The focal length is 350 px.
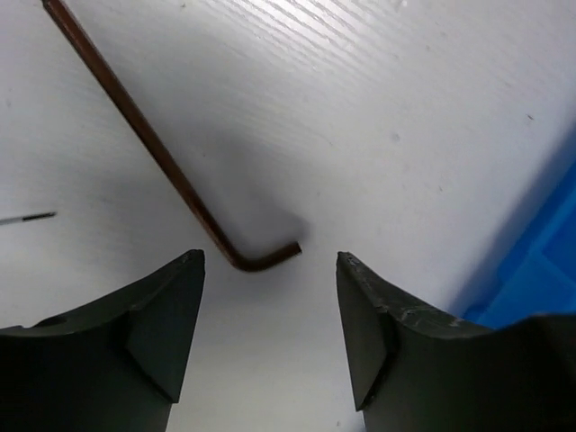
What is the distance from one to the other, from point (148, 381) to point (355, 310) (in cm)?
6.2

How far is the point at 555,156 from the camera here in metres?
0.185

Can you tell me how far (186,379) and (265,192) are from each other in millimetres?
134

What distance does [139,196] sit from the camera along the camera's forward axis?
157 millimetres

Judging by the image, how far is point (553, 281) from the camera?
170mm

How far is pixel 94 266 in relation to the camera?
0.170 m

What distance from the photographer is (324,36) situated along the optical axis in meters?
0.139

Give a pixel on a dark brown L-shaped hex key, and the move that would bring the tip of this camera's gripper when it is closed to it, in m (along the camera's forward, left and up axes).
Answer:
(162, 153), offset (-0.002, 0.044, 0.044)

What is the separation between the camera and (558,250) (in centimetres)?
17.2

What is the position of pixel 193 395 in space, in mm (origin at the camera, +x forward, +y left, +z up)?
(226, 57, -113)

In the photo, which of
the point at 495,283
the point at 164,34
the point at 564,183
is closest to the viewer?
the point at 164,34

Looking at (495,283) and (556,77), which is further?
(495,283)

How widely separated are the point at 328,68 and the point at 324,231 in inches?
3.08

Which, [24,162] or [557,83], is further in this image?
[557,83]

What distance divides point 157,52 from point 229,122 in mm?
37

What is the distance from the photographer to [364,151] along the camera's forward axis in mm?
165

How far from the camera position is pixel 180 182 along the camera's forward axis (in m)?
0.155

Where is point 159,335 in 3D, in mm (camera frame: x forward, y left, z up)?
(99, 34, -33)
